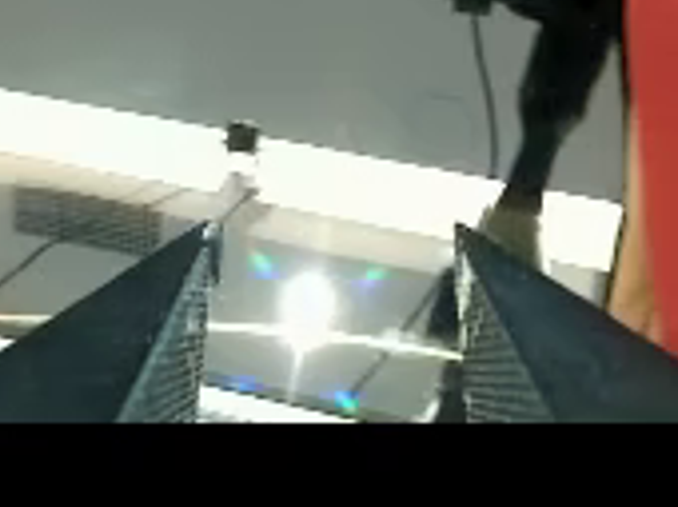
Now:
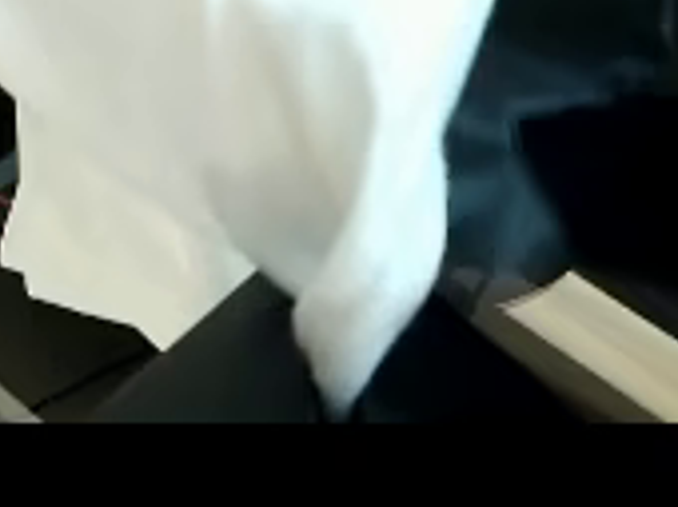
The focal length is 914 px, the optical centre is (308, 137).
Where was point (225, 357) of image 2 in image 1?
on the gripper
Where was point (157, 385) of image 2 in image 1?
on the gripper
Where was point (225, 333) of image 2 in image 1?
on the gripper
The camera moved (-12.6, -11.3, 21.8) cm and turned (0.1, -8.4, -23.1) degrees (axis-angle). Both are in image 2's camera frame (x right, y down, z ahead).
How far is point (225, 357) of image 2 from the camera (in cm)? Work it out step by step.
In image 1: it moves with the camera, so can't triangulate
Depth by eye ≈ 11.3 cm
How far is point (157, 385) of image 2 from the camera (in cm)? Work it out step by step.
In image 1: it moves with the camera, so can't triangulate
Depth by eye ≈ 10.5 cm
